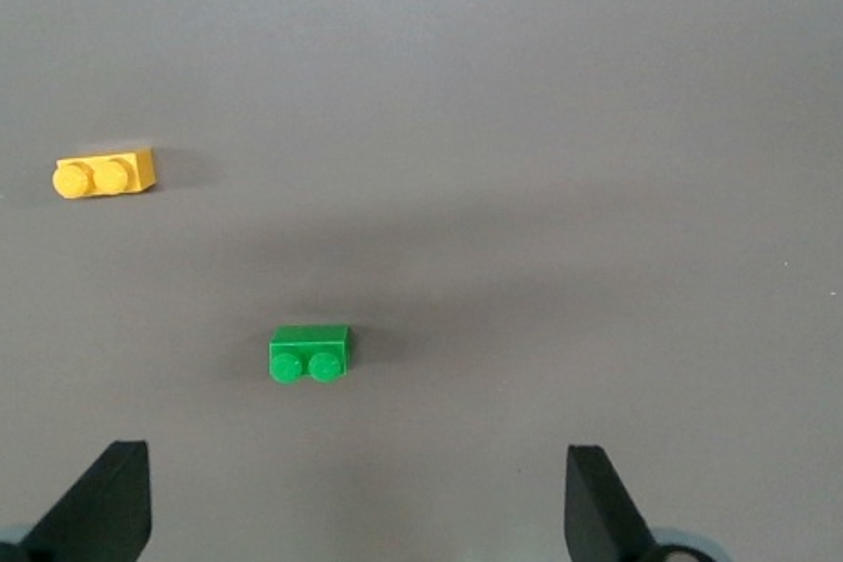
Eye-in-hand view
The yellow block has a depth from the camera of 53.5 centimetres.
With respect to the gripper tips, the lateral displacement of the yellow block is 22.0 centimetres left.
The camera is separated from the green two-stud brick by 57.6 centimetres.
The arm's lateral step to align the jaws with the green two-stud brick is 6.7 centimetres left.
